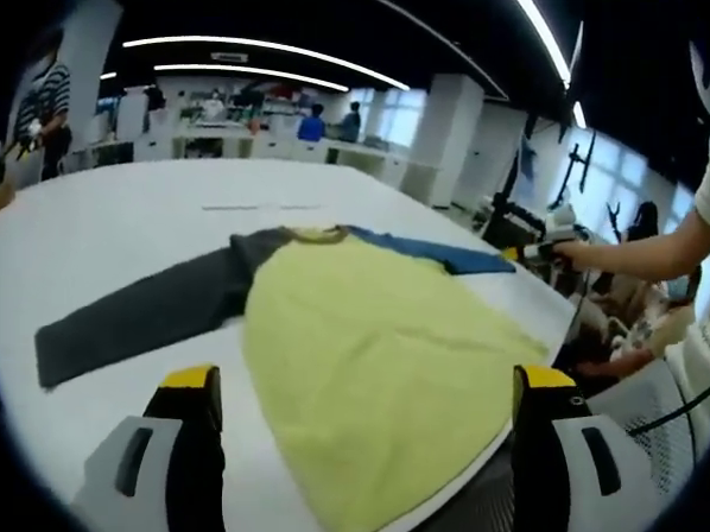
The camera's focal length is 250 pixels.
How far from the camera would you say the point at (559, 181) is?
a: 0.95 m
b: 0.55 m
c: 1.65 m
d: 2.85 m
d
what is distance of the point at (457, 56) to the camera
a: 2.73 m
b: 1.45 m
a
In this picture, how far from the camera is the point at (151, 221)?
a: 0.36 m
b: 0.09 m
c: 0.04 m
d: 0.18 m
a
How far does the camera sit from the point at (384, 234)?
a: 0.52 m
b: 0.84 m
a
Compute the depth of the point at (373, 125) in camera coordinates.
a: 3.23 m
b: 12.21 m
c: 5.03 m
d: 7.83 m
c
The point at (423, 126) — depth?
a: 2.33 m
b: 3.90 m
b
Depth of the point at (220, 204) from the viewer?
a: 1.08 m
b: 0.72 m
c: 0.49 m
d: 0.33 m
c
